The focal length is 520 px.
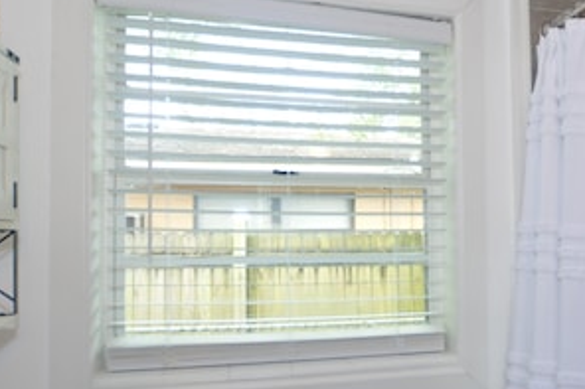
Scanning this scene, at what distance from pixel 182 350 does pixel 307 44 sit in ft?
2.74

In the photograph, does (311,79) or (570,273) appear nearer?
(570,273)

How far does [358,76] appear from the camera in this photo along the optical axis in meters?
1.40

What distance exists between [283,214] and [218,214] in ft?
0.53

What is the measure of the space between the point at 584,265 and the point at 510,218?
0.32m

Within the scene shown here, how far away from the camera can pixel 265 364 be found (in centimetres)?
132

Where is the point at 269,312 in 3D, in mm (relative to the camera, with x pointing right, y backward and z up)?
(-46, -1365, -312)

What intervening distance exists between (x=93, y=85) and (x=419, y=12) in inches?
32.5

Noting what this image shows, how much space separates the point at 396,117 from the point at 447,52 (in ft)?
0.80

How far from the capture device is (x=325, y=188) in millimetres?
1392

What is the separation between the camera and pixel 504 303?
133 centimetres

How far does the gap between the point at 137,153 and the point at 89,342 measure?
0.45 m

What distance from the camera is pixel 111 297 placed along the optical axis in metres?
1.34

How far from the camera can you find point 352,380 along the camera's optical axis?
129 cm

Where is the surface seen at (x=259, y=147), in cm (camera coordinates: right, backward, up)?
(-7, -139, 12)

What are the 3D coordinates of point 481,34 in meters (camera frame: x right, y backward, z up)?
(0.53, -1.39, 0.44)

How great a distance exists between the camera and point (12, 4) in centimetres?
132

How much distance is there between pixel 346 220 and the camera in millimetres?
1388

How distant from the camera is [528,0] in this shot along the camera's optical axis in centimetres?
138

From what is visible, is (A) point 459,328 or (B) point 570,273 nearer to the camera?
(B) point 570,273
